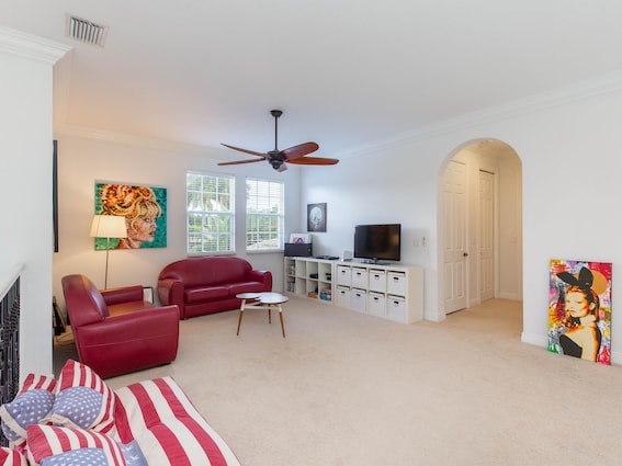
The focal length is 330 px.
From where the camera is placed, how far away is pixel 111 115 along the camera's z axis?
4014mm

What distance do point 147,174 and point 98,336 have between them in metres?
3.03

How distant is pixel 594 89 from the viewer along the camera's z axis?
3.25m

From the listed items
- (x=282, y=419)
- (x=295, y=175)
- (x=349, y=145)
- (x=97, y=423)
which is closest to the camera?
(x=97, y=423)

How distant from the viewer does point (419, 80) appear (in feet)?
10.5

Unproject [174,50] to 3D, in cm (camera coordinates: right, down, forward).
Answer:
(-109, -146, 263)

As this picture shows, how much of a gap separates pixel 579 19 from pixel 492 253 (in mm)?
4463

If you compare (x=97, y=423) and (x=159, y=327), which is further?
(x=159, y=327)

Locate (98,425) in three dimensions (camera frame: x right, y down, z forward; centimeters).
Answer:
(-87, 79, 134)

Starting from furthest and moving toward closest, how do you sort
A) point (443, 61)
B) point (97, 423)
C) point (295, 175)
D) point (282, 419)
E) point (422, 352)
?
point (295, 175), point (422, 352), point (443, 61), point (282, 419), point (97, 423)

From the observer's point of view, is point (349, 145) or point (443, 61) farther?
point (349, 145)

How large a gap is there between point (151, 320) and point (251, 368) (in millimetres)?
998

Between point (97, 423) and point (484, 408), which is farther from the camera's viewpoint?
point (484, 408)

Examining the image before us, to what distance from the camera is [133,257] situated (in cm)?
491

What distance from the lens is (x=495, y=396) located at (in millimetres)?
2517

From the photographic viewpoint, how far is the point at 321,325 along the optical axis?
4.39m

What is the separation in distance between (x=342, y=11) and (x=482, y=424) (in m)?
2.85

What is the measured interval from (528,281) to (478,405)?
1.94 m

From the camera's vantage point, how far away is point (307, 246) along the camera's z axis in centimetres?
634

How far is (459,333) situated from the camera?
403 cm

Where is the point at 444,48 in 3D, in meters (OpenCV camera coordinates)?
(1.06, -1.46, 2.64)

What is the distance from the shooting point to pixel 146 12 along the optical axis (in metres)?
2.18

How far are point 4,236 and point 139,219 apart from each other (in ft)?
8.60
